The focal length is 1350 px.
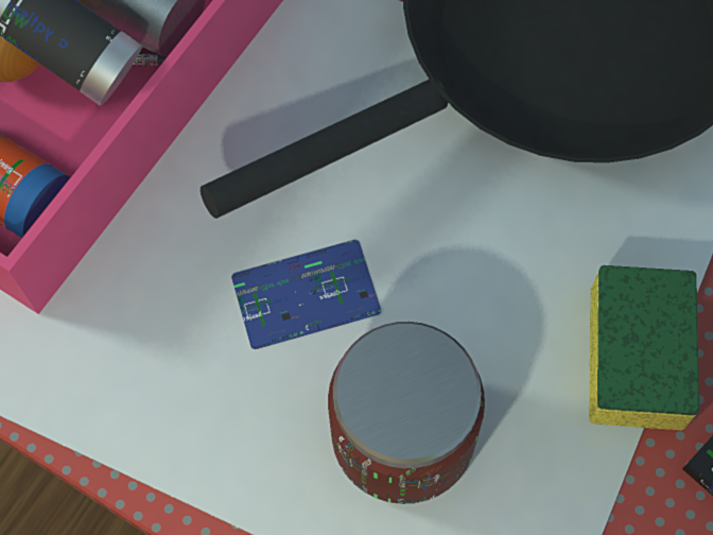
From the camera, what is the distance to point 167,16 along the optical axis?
2.840ft

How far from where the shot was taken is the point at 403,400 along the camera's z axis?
0.734m

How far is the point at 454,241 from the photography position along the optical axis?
0.872m

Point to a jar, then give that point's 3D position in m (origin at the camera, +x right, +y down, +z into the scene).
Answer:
(405, 412), at (0.027, 0.079, 0.732)

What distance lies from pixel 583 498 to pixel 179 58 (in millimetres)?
366

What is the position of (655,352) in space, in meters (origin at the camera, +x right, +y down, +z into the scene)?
(0.177, 0.051, 0.800)

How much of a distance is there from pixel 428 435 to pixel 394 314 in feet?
0.465

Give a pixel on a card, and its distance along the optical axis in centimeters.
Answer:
(306,294), 85.9 centimeters

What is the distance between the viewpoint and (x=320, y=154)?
2.726 ft

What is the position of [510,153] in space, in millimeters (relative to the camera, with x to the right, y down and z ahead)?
(103, -76, 895)

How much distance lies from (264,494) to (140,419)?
0.091m

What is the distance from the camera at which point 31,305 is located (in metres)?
0.843

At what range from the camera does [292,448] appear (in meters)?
0.822

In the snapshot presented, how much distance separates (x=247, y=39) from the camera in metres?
0.922

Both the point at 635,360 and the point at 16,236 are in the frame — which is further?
the point at 16,236

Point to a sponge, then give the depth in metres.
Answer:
(643, 347), 0.802 metres

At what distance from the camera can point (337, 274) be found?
86.4cm

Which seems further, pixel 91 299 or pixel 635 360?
pixel 91 299

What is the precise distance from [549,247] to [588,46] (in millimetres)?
151
